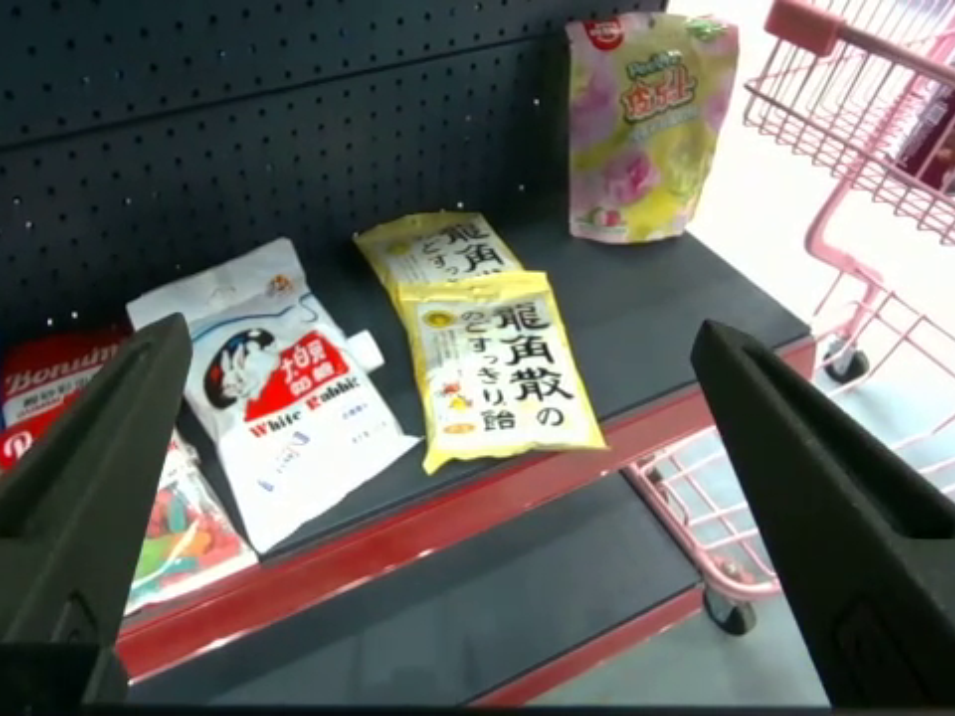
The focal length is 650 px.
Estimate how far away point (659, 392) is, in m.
0.528
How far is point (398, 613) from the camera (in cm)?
80.2
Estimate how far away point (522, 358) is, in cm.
51.8
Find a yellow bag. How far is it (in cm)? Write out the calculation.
Location: (498, 374)
Endpoints: (416, 378), (572, 355)
Size in the image = √((572 - 416)² + (378 - 355)²) = 158 px
Real size ≈ 12.7 cm
Distance = focal length × real size / size in the image = 650 × 12.7 / 158 = 52.2 cm
